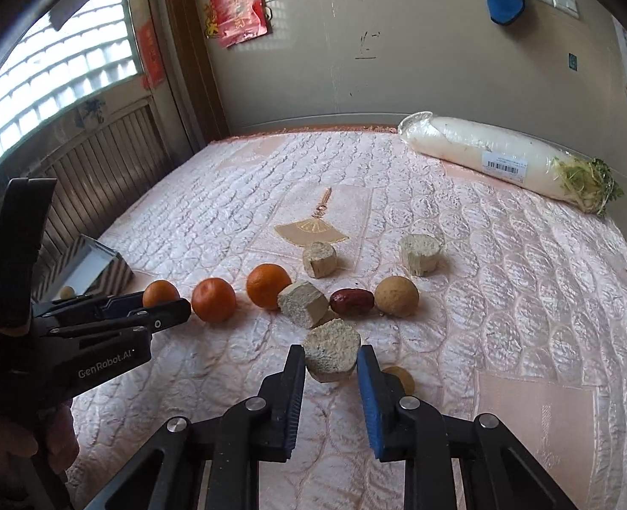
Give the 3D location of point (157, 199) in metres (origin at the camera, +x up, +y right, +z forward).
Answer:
(0.112, -0.290, 0.421)

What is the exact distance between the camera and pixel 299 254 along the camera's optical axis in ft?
0.747

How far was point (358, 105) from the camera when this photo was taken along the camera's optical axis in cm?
62.3

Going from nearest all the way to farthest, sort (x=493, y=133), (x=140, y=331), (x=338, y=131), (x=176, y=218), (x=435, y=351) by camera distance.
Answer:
(x=140, y=331), (x=435, y=351), (x=493, y=133), (x=176, y=218), (x=338, y=131)

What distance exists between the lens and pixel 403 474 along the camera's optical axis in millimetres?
91

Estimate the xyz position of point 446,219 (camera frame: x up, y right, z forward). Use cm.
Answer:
(3.8, 13.0, 23.4)

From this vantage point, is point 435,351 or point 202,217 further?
point 202,217

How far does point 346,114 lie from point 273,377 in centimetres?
71.9

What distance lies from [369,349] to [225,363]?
10.3 cm

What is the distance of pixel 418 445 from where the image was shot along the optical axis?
0.052m

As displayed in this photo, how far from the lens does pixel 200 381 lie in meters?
0.151

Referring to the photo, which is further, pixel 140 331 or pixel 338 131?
pixel 338 131

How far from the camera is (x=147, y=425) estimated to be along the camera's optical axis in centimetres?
12.7

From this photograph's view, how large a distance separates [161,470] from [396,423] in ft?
0.231

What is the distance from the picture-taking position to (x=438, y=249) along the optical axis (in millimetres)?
180

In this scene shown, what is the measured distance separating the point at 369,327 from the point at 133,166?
2.286 ft

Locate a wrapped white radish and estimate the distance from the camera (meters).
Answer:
[494, 160], 0.256 meters

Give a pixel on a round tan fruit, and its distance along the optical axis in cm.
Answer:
(396,294), 15.4 cm

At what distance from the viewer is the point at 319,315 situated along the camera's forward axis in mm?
164

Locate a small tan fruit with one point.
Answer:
(403,379)
